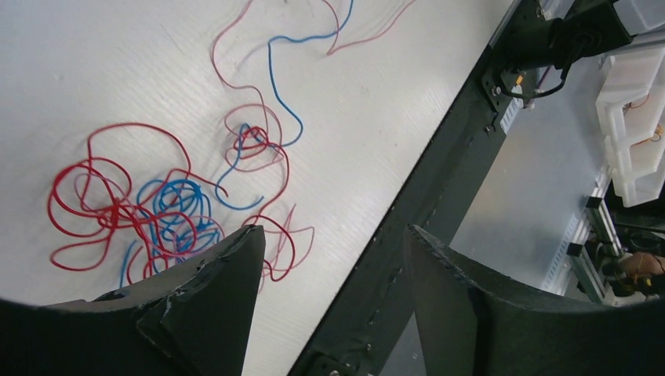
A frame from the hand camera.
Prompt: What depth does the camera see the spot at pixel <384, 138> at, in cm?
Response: About 39.2 cm.

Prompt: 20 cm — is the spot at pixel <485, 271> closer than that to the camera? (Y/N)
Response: Y

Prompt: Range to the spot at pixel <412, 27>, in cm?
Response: Estimated at 39.4 cm.

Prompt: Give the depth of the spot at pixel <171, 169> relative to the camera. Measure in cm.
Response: I'd say 27.1 cm.

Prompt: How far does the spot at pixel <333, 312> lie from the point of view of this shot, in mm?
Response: 384 mm or so.

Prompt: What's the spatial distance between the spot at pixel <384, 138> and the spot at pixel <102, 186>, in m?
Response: My estimate is 0.275 m.

